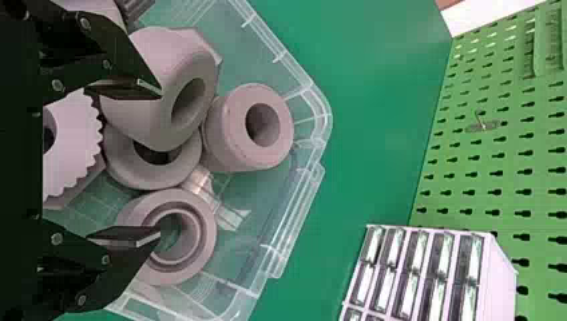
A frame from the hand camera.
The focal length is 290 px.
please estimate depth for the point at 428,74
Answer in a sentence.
The distance from the camera to the point at 428,74 is 87.7 centimetres.
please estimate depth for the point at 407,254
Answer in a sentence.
The distance from the camera to the point at 407,254 is 50.4 centimetres.
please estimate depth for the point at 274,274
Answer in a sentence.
The distance from the camera to the point at 274,274 is 28.0 centimetres.
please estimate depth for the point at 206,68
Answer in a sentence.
The distance from the camera to the point at 206,68 is 25.1 centimetres.
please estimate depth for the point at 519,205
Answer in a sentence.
The distance from the camera to the point at 519,205 is 57.1 centimetres.
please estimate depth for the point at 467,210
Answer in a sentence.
The distance from the camera to the point at 467,210 is 64.3 centimetres.
